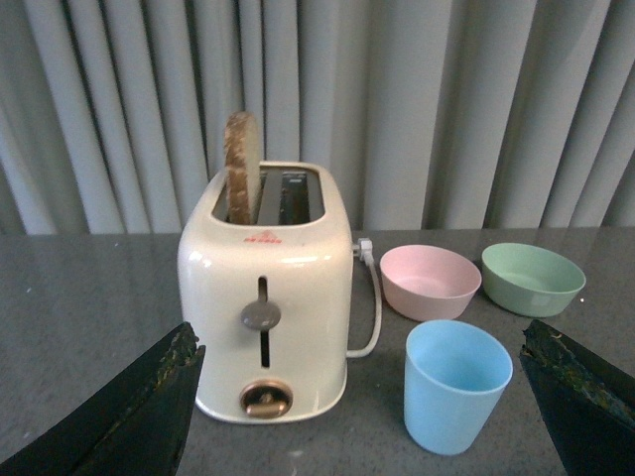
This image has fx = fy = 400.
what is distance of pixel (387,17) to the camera The depth is 51.1cm.
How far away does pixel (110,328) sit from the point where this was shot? The depth is 42.0cm.
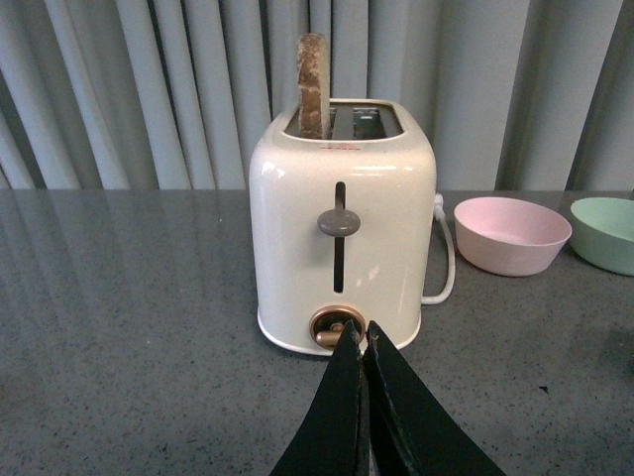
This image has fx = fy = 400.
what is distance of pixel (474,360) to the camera The depth is 30.6cm.
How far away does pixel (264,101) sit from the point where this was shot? The depth is 56.3cm.
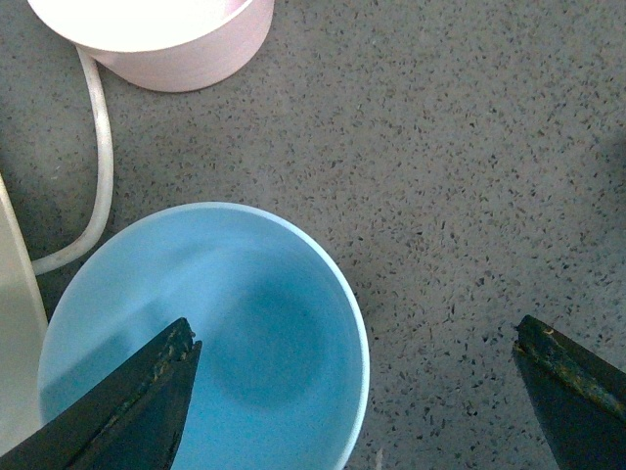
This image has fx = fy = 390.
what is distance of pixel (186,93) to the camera The depth is 20.5cm.
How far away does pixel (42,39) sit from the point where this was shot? The depth is 21.9cm.
